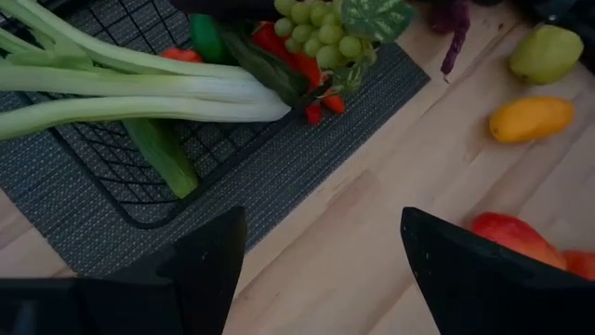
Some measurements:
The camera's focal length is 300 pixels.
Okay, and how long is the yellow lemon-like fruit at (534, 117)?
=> 4.2 inches
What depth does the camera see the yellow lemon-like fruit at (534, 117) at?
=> 15.2 inches
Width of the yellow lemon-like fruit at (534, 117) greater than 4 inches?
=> no
